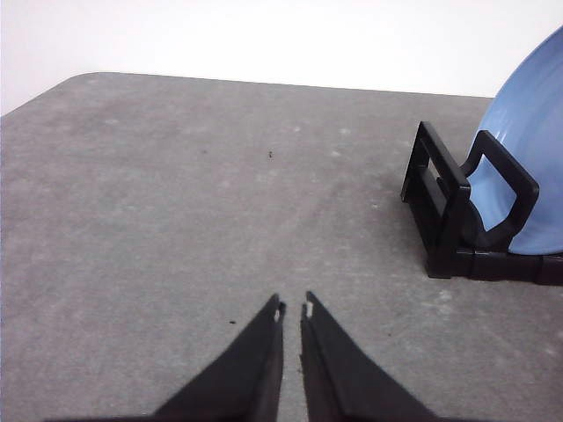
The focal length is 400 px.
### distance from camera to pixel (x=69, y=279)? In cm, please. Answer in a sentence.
Pixel (x=69, y=279) has a depth from the camera of 28.3 centimeters.

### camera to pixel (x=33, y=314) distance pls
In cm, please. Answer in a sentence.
The depth at pixel (x=33, y=314) is 25.5 centimeters.

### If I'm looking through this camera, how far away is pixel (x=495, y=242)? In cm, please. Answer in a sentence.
Pixel (x=495, y=242) lies at roughly 29.7 centimeters from the camera.

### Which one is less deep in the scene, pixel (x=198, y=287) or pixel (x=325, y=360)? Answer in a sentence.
Between pixel (x=198, y=287) and pixel (x=325, y=360), the one more in the foreground is pixel (x=325, y=360).

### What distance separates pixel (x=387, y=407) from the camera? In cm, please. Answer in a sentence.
From where the picture was taken, pixel (x=387, y=407) is about 7.1 centimeters away.

